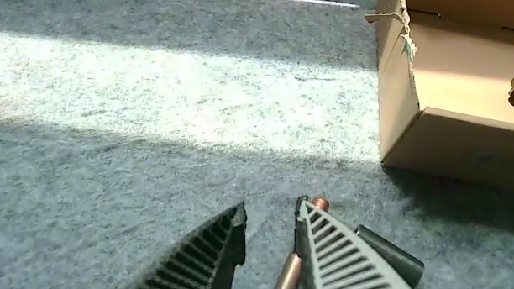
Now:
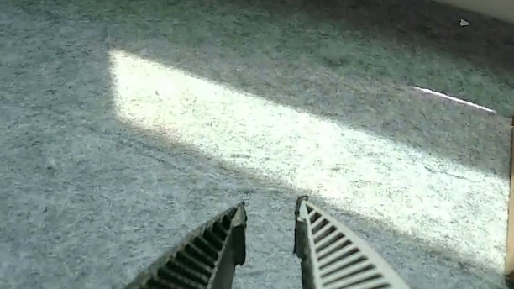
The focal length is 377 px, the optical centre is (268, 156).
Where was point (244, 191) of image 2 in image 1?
[104, 150]
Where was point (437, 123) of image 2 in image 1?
[302, 30]
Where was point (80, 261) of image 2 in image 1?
out of view
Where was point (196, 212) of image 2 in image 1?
[51, 186]
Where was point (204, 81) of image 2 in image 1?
[36, 39]
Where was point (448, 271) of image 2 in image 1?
[327, 173]
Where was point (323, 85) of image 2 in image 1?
[177, 15]
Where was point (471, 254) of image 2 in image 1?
[347, 151]
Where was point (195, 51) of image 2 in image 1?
[19, 8]
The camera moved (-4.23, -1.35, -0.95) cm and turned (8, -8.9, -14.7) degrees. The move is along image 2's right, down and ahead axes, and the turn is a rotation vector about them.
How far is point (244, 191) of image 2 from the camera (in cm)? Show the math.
Same point in image 1: (104, 150)
Lens distortion: small
Corrected for the turn = (104, 150) rotated by (-8, 8.9, 14.7) degrees = (169, 169)
Parallax in x = 169 - 244 = -75 px
Pixels from centre = 169 - 268 = -99 px
Depth = (focal length × move right - pixels from centre × move ahead) / parallax = (377 × (-4.23) - (-99) × (-0.95)) / (-75) = (-1594.71 - 94.05) / (-75) = -1688.76 / (-75) = 22.5 cm
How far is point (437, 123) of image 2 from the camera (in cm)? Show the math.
Same point in image 1: (302, 30)
Lens distortion: small
Corrected for the turn = (302, 30) rotated by (-8, 8.9, 14.7) degrees = (384, 103)
Parallax in x = 384 - 437 = -53 px
Pixels from centre = 384 - 268 = 116 px
Depth = (focal length × move right - pixels from centre × move ahead) / parallax = (377 × (-4.23) - 116 × (-0.95)) / (-53) = (-1594.71 - (-110.2)) / (-53) = -1484.51 / (-53) = 28.0 cm
